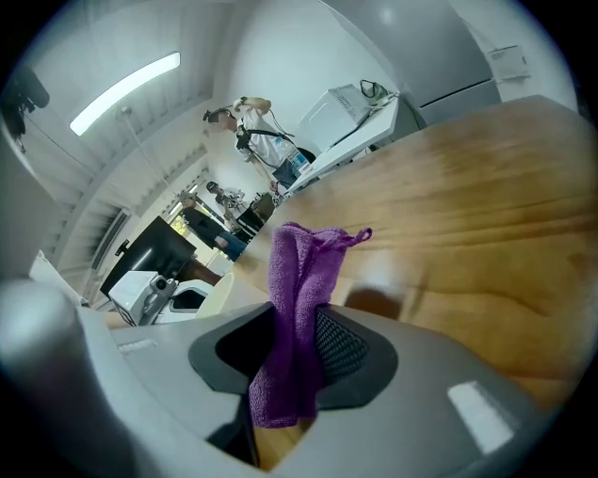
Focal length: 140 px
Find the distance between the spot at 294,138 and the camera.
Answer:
175.0 centimetres.
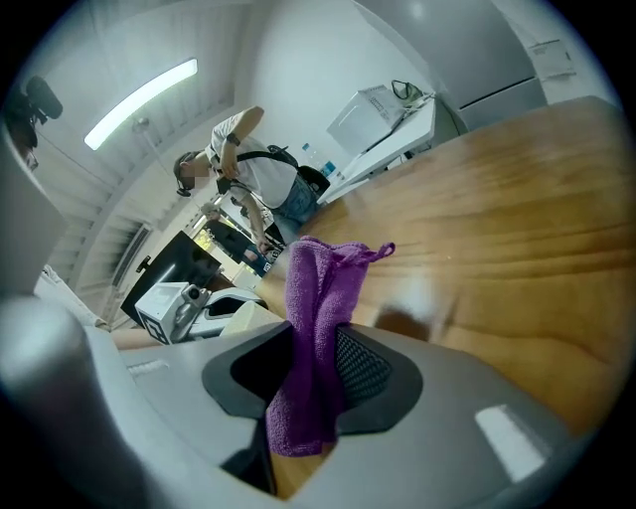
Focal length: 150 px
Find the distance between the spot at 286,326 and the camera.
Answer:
9.4 centimetres.
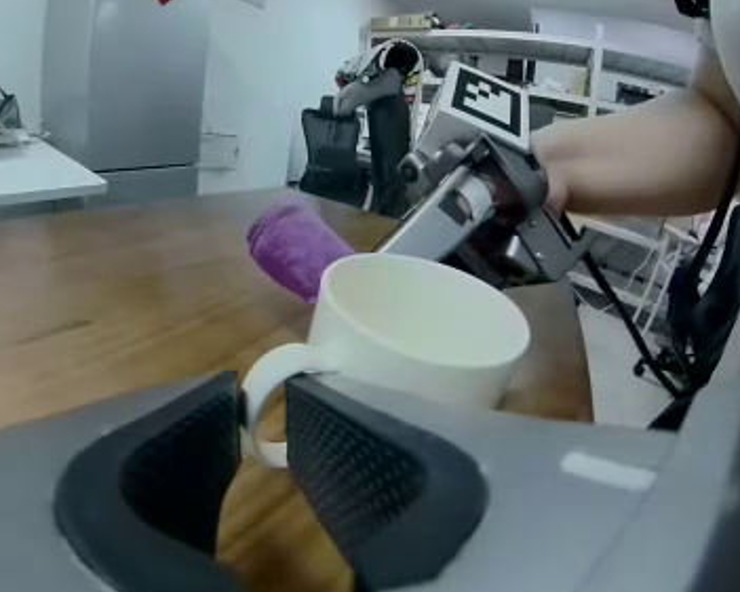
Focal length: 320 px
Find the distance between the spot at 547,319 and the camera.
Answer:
37.5 centimetres.
